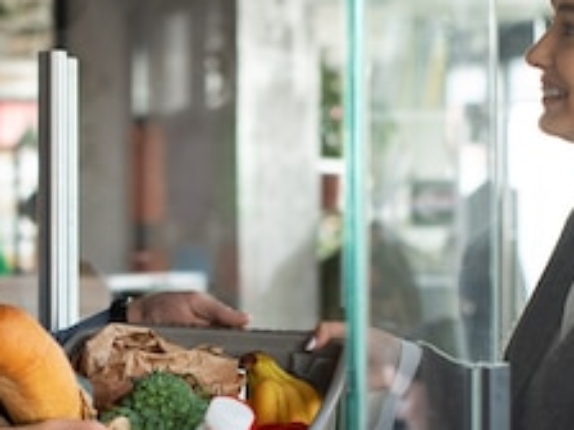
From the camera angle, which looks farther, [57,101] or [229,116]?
[229,116]

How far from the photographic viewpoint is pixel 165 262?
563 cm

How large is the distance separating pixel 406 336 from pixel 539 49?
0.90 ft

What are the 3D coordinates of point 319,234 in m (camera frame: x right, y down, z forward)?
(0.09, 0.05, 5.31)

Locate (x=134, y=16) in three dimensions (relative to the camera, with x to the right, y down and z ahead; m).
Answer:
(-0.44, -0.57, 5.60)

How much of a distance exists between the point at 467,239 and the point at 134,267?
157 inches

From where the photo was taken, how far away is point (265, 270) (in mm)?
5475

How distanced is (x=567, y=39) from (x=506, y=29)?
0.05 m

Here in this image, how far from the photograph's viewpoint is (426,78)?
1854mm

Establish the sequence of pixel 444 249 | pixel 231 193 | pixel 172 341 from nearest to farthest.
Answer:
pixel 444 249, pixel 172 341, pixel 231 193

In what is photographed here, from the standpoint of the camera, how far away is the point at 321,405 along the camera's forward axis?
64.3 inches

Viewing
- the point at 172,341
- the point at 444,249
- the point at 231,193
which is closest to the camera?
the point at 444,249

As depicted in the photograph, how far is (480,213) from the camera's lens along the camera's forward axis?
1.59m

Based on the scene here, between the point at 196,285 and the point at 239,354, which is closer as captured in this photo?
the point at 239,354

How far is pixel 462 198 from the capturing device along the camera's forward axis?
1.68 m

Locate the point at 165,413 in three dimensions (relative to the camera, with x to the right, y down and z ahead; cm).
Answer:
(-10, 16, 152)

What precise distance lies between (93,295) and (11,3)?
3.37 meters

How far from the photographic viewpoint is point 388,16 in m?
1.49

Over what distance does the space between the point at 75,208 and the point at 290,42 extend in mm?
3726

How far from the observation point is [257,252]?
5512mm

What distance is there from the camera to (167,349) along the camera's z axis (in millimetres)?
1624

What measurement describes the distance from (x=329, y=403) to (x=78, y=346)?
0.91 ft

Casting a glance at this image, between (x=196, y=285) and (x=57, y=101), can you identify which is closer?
(x=57, y=101)
